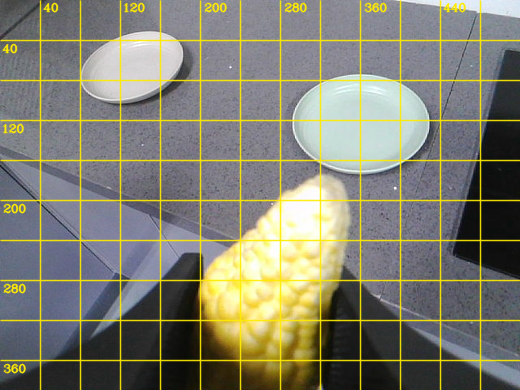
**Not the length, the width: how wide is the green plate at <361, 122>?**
7.6 inches

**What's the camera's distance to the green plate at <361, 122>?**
24.3 inches

